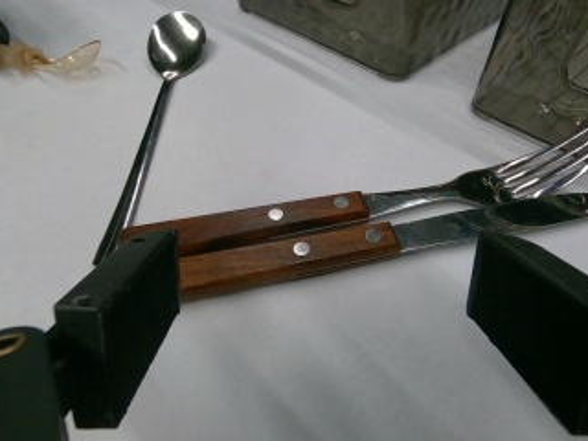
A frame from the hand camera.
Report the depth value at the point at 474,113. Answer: Close to 21.1 cm.
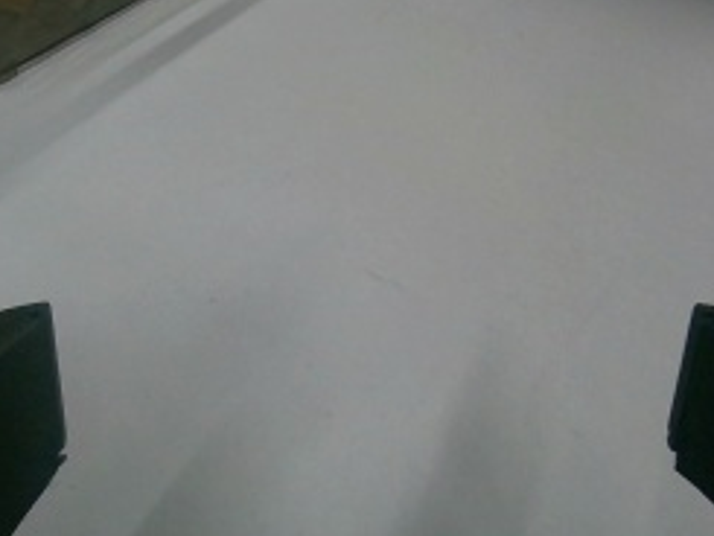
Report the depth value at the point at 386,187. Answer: Close to 19.1 cm.
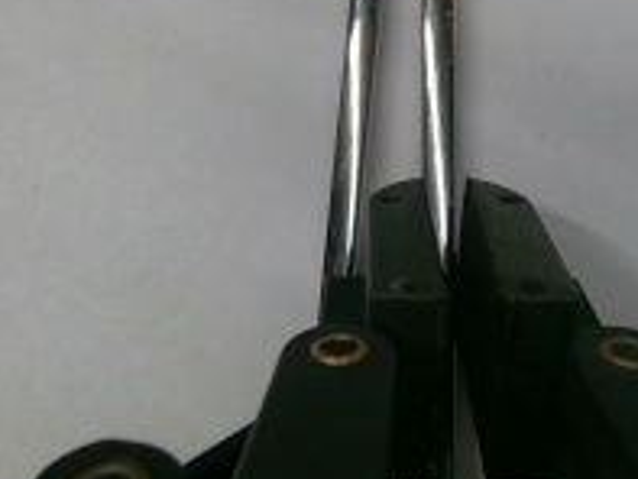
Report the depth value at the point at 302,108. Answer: Close to 12.5 cm.
